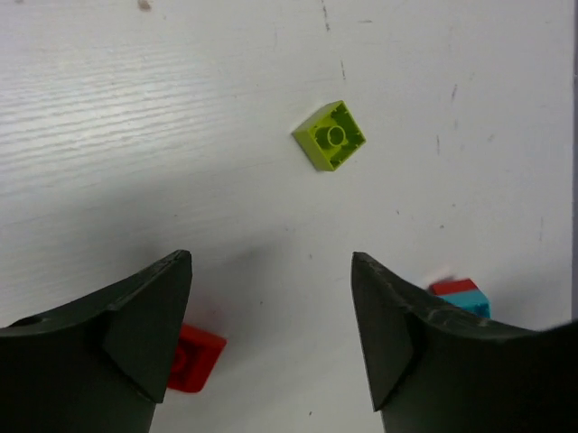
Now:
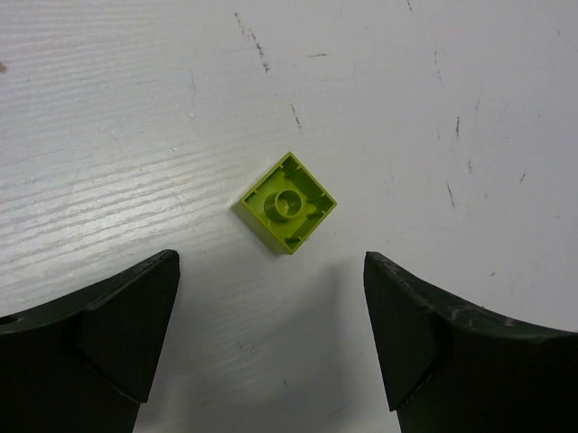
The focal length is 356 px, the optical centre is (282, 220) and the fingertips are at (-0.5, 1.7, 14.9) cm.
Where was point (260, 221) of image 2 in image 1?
[316, 146]
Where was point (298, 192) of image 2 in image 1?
[342, 129]
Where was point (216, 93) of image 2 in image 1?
[290, 44]
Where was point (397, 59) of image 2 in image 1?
[421, 32]
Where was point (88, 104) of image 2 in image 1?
[202, 41]
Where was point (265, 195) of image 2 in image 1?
[318, 127]
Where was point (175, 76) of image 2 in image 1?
[264, 27]
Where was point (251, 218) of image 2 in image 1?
[308, 143]
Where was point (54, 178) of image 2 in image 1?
[178, 96]
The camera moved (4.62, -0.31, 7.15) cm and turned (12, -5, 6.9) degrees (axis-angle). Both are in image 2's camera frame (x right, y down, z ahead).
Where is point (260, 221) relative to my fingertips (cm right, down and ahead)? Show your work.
Same point in image 1: (316, 146)
Lens distortion: small
Without the rotation = (316, 146) rotated by (-12, 5, -6.9) degrees = (342, 216)
Disparity in x = 342 - 260 = 82 px
Pixels from centre = 342 - 282 = 60 px
Depth = (focal length · move right - pixels from centre · move ahead) / disparity = (356 · 4.62 - 60 · 7.15) / 82 = (1644.72 - 429) / 82 = 1215.72 / 82 = 14.8 cm
Right of the camera = (x - centre x) · depth / focal length = (260 - 282) · 14.8 / 356 = -0.9 cm
Down from the camera = (y - centre y) · depth / focal length = (221 - 220) · 14.8 / 356 = 0.0 cm
Offset = (right, down, depth) - fingertips = (-0.9, 0.0, 14.8) - (-0.5, 1.7, 14.9) = (-0.4, -1.7, -0.1) cm
Would closing now pinch that exact spot? maybe
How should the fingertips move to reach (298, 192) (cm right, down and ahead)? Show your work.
Same point in image 1: (342, 129)
Lens distortion: small
Without the rotation = (342, 129) rotated by (-12, 5, -6.9) degrees = (365, 196)
Disparity in x = 365 - 298 = 67 px
Pixels from centre = 365 - 282 = 83 px
Depth = (focal length · move right - pixels from centre · move ahead) / disparity = (356 · 4.62 - 83 · 7.15) / 67 = (1644.72 - 593.45) / 67 = 1051.27 / 67 = 15.7 cm
Right of the camera = (x - centre x) · depth / focal length = (298 - 282) · 15.7 / 356 = 0.7 cm
Down from the camera = (y - centre y) · depth / focal length = (192 - 220) · 15.7 / 356 = -1.2 cm
Offset = (right, down, depth) - fingertips = (0.7, -1.2, 15.7) - (-0.5, 1.7, 14.9) = (1.2, -2.9, 0.8) cm
Would closing now pinch that exact spot? no
